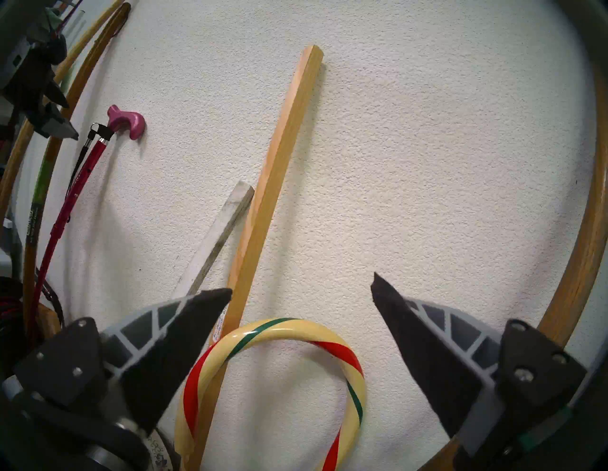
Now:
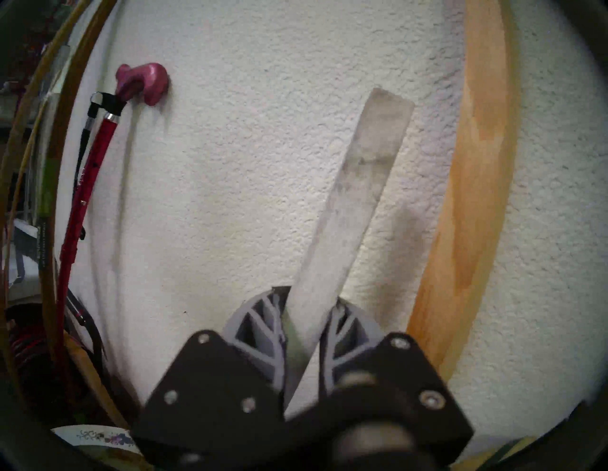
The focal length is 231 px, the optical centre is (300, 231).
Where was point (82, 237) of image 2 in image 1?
[68, 221]
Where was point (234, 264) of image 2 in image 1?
[175, 235]
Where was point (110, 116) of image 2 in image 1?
[102, 140]
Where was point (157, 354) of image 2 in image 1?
[115, 310]
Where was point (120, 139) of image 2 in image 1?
[105, 157]
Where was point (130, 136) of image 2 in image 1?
[113, 155]
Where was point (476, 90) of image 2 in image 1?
[267, 156]
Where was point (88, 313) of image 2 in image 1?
[54, 291]
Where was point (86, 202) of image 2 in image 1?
[77, 196]
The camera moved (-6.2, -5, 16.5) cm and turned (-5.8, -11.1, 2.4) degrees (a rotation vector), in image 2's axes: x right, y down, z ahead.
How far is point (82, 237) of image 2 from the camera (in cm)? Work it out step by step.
Same point in image 1: (68, 221)
Lens distortion: too large to triangulate
Estimated depth ≈ 27.5 cm
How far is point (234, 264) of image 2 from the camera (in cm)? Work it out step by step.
Same point in image 1: (175, 235)
Lens distortion: small
Without the rotation = (175, 235) rotated by (5.8, 11.1, -2.4) degrees = (228, 216)
Parallax in y = 216 - 264 = -48 px
Pixels from centre = 216 - 231 = -15 px
Depth = (focal length · move down - pixels from centre · move ahead) / parallax = (231 · (-5) - (-15) · 16.5) / (-48) = (-1155 - (-247.5)) / (-48) = -907.5 / (-48) = 18.9 cm
